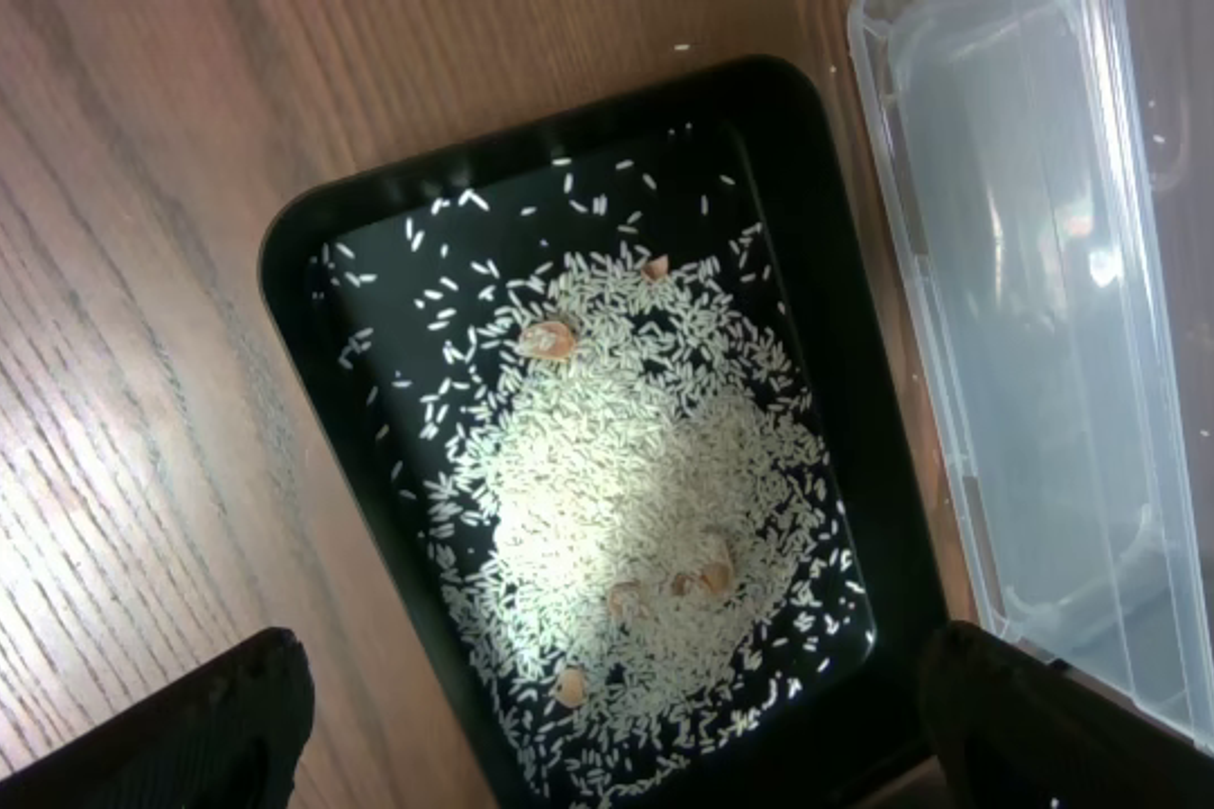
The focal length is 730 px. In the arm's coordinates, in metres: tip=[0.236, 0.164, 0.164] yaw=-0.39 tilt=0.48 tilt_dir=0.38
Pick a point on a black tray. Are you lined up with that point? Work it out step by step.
Black tray: at (837, 742)
Spot straight below the gripper: (436, 440)
Offset right in the picture ≈ 0.170 m
Offset up in the picture ≈ -0.143 m
Picture right, in the arm's axes = (cos(yaw), sin(yaw)) = (cos(-0.39), sin(-0.39)) = (0.925, -0.380)
Picture up, in the arm's axes = (-sin(yaw), cos(yaw)) = (0.380, 0.925)
Move = offset right × picture right + offset up × picture up = 0.170 × (0.925, -0.380) + (-0.143) × (0.380, 0.925) = (0.103, -0.197) m
Goal = tip + move = (0.236, 0.164) + (0.103, -0.197) = (0.339, -0.033) m
Distance to move = √(0.103² + (-0.197)²) = 0.222 m
Lined up (within 0.02 m)? 0.222 ≥ 0.02, so no
